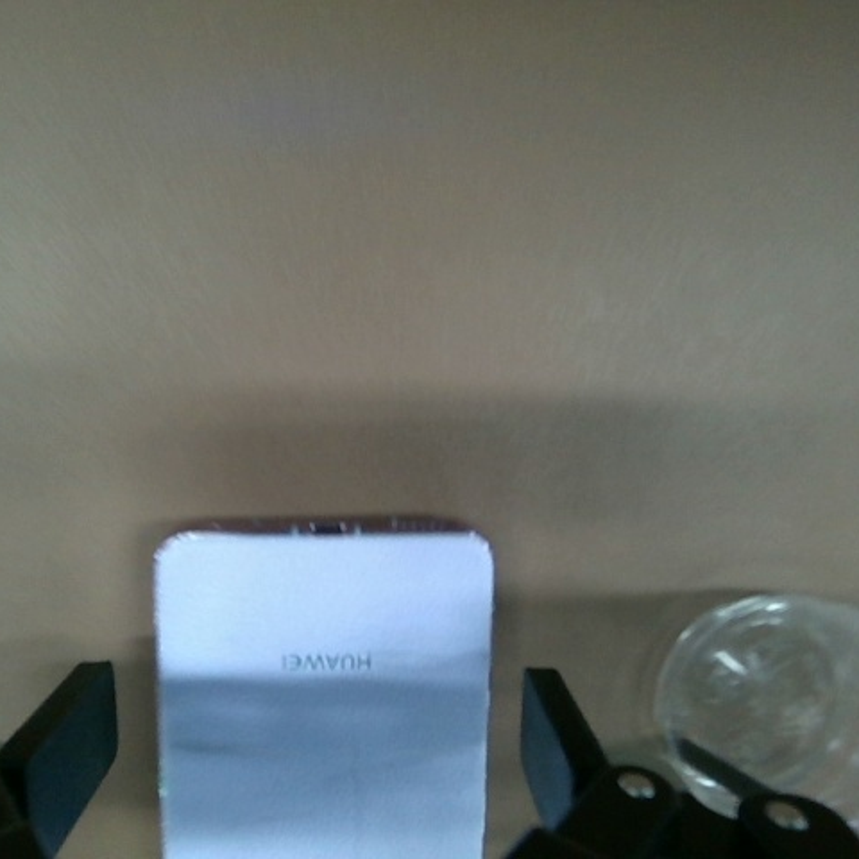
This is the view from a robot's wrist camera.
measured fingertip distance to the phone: 1.6 cm
